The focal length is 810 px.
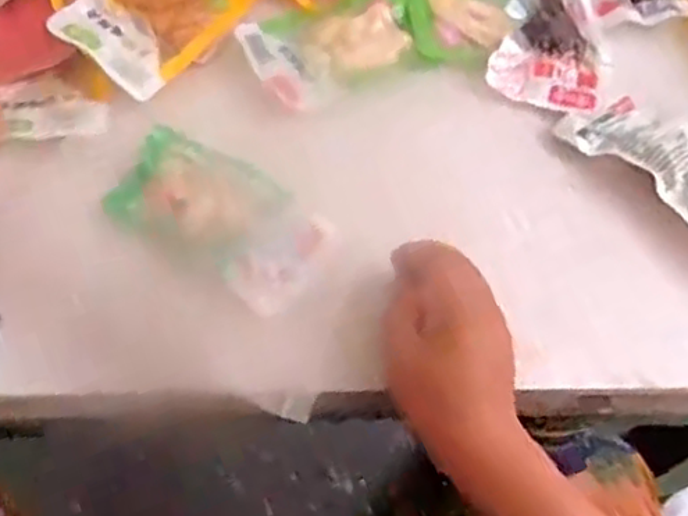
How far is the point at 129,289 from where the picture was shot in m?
0.46

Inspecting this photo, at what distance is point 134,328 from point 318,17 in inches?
10.43

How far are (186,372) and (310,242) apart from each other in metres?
0.10

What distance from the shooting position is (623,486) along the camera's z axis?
471 mm

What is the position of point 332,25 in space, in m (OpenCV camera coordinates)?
(-0.010, -0.165, 0.571)

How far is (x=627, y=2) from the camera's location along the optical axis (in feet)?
2.08

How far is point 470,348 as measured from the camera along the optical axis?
418 millimetres

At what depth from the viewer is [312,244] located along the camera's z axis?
47.5 centimetres

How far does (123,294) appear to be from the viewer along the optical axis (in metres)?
0.46

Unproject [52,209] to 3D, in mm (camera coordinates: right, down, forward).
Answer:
(-175, -29, 465)

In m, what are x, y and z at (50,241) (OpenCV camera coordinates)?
(-0.174, -0.010, 0.462)

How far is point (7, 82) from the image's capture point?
0.49 m

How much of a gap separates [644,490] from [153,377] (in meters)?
0.27

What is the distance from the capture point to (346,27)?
1.871ft

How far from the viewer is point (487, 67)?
1.874 ft
